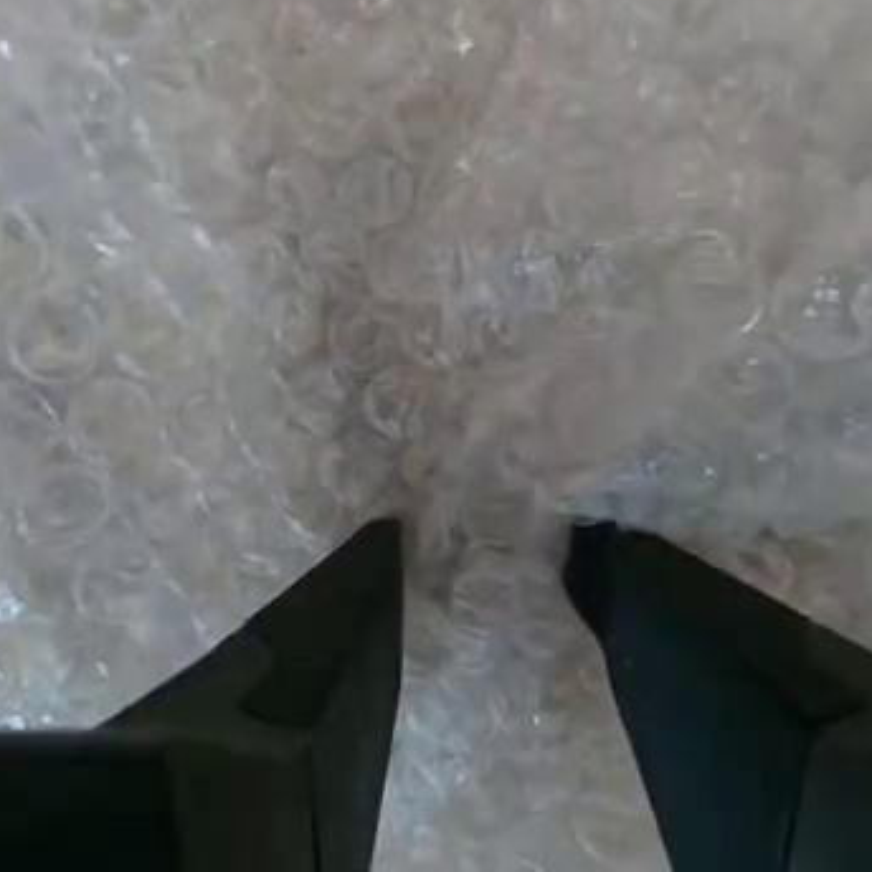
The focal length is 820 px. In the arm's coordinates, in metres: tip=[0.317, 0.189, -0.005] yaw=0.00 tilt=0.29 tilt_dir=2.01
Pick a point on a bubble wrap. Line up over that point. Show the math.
Bubble wrap: at (480, 548)
Spot straight below the gripper: (508, 558)
Offset right in the picture ≈ -0.004 m
Offset up in the picture ≈ 0.003 m
Picture right, in the arm's axes = (cos(yaw), sin(yaw)) = (cos(0.00), sin(0.00)) = (1.000, 0.000)
Picture up, in the arm's axes = (-sin(yaw), cos(yaw)) = (0.000, 1.000)
Move = offset right × picture right + offset up × picture up = -0.004 × (1.000, 0.000) + 0.003 × (0.000, 1.000) = (-0.004, 0.003) m
New position = tip + move = (0.317, 0.189) + (-0.004, 0.003) = (0.313, 0.192) m
Length of the move = √((-0.004)² + 0.003²) = 0.005 m
Lined up before the move (within 0.02 m)? 0.005 < 0.02, so yes
